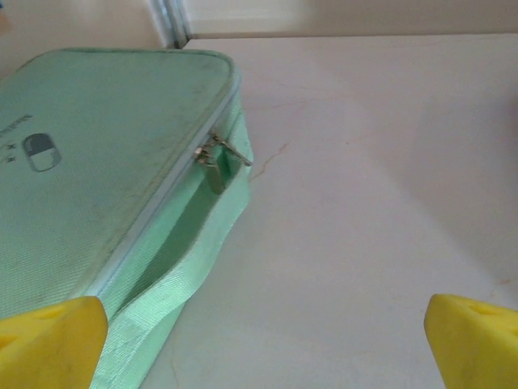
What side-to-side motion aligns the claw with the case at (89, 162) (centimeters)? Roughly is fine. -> Left: 10 centimeters.
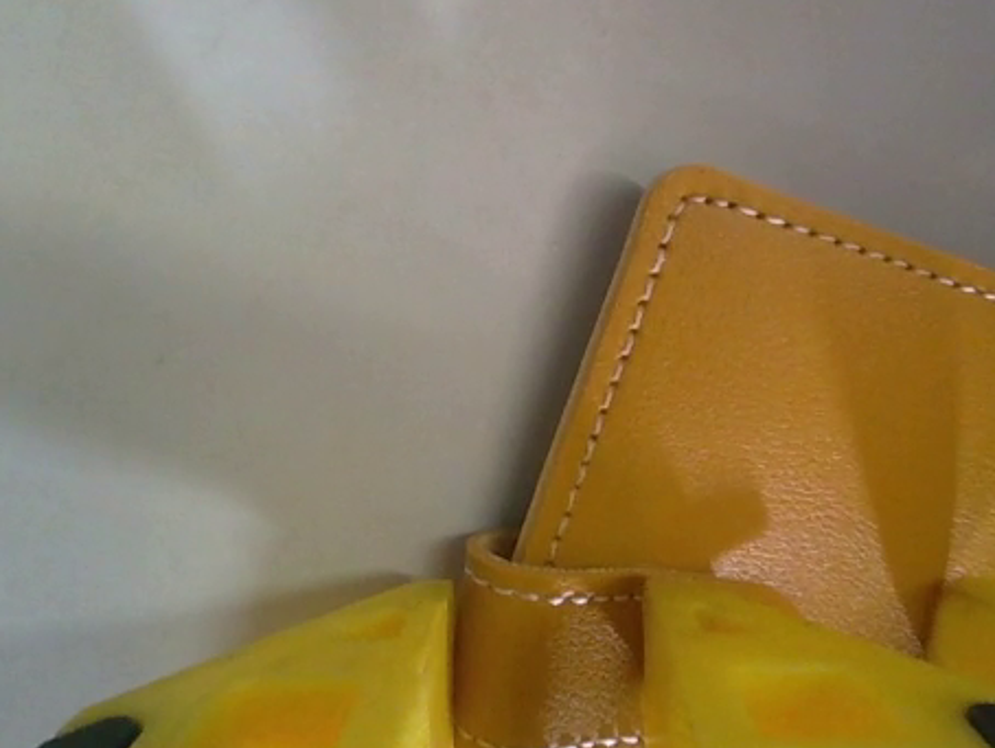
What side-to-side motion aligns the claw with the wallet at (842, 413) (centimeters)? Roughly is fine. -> Right: 3 centimeters.
